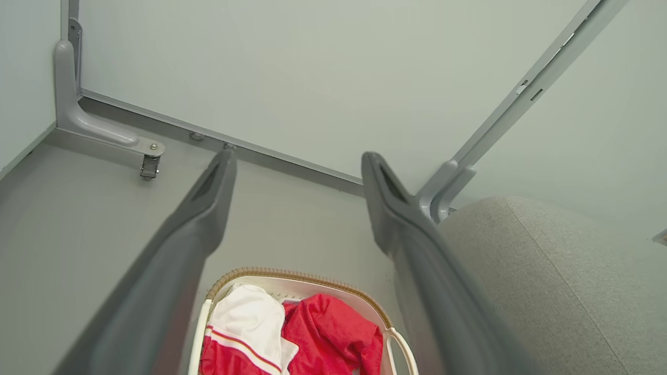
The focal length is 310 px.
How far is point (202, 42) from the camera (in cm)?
64.1
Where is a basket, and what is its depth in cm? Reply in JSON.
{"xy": [287, 285], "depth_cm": 48.1}
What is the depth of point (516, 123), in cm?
78.2
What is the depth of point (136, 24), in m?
0.617
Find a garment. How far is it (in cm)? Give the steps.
Position in the image: (336, 337)
Endpoints: (285, 338), (382, 338)
Apparent size = 382 - 285 = 97 px
Real size ≈ 14.2 cm
Distance from the camera = focal length · real size / apparent size = 310 · 14.2 / 97 = 45.4 cm
